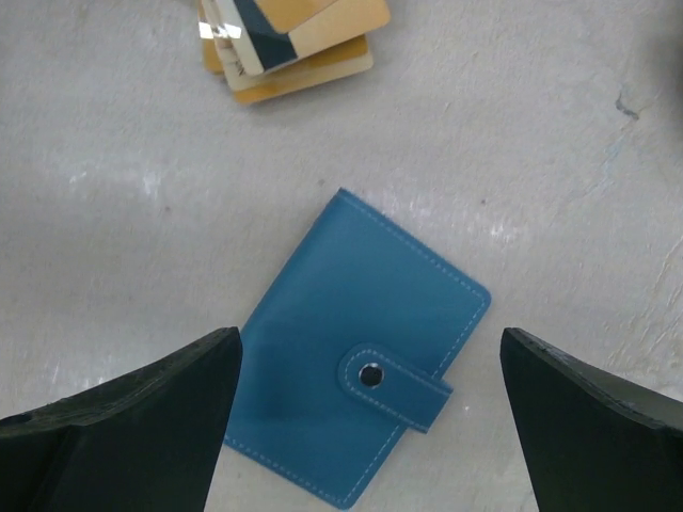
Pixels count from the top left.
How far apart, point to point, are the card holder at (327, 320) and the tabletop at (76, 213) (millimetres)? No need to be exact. 105
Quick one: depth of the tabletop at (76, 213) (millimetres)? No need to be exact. 186
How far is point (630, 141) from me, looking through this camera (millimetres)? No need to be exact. 194
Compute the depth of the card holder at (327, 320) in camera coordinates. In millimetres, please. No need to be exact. 175
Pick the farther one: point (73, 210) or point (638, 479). point (73, 210)
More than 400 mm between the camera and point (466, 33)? No
